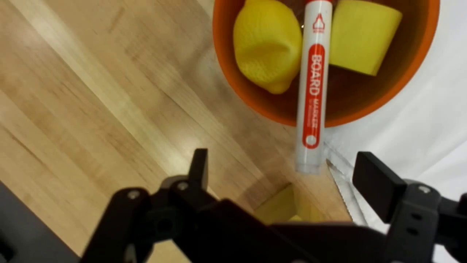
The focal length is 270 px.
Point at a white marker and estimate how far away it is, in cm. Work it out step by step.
Location: (313, 86)
Edges: (298, 85), (326, 87)
Size in the image = sqrt((326 - 298)^2 + (87 - 85)^2) = 28 px
True size ≈ 1.6 cm
Distance from the camera = focal length * true size / size in the image = 270 * 1.6 / 28 = 15.4 cm
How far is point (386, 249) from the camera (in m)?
0.073
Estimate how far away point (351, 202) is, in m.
0.248
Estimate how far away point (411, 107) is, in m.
0.214
